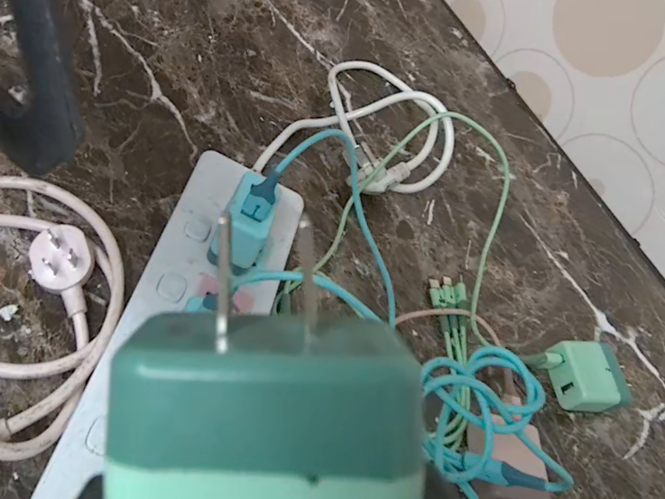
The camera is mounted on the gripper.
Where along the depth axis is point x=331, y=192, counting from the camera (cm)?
47.6 cm
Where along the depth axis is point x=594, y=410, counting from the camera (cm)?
46.7 cm
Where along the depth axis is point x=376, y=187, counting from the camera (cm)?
47.2 cm
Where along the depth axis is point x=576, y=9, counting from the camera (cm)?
60.8 cm
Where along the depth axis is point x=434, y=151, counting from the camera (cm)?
54.8 cm
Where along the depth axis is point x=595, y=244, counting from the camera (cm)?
57.5 cm
